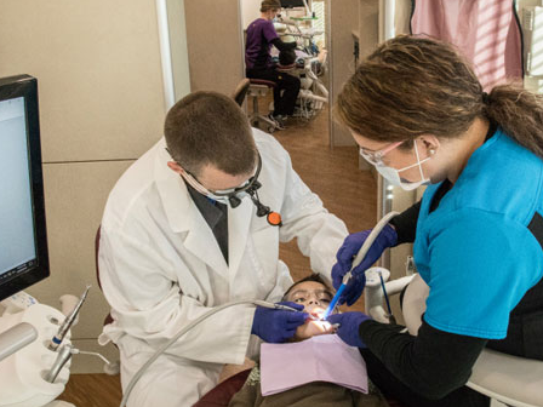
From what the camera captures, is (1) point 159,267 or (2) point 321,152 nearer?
(1) point 159,267

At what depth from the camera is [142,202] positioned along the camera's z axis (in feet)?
5.40

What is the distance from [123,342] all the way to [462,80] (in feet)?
3.58

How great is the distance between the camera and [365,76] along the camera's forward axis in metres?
1.13

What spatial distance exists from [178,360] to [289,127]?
5082 millimetres

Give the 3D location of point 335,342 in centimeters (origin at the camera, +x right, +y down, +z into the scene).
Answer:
(15, 34, 157)

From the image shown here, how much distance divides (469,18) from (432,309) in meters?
1.64

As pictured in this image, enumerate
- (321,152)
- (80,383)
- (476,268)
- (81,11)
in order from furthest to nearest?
(321,152), (80,383), (81,11), (476,268)

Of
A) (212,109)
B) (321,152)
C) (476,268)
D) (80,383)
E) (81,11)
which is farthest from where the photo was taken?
(321,152)

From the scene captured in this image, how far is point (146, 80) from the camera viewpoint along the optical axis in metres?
2.19

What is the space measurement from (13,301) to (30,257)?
17 cm

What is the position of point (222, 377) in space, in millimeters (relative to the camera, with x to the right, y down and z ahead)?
(-141, 502, 1885)

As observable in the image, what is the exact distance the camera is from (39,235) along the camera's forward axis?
1.19 metres

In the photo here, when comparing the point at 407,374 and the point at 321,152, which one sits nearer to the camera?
the point at 407,374

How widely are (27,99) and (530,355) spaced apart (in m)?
0.97

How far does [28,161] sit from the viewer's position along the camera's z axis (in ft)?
3.70

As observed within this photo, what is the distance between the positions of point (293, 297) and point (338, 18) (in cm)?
408

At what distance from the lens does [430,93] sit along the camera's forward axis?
108 cm

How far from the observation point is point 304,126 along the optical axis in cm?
664

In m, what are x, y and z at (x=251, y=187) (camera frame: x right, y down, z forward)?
(-0.05, -0.04, 1.58)

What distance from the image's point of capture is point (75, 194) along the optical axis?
7.74ft

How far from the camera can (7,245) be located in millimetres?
1129

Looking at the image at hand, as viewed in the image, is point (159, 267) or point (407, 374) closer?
point (407, 374)
